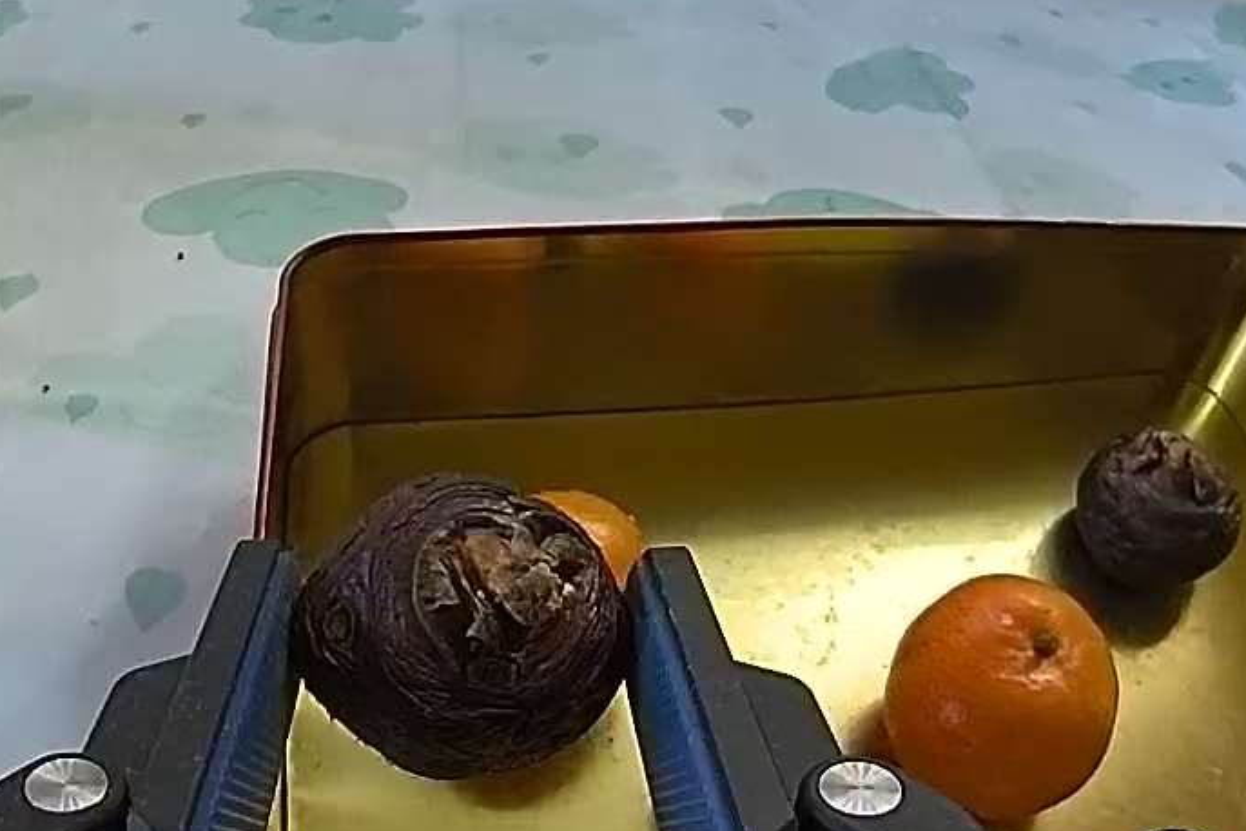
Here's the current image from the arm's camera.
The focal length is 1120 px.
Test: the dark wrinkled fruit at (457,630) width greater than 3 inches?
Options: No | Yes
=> No
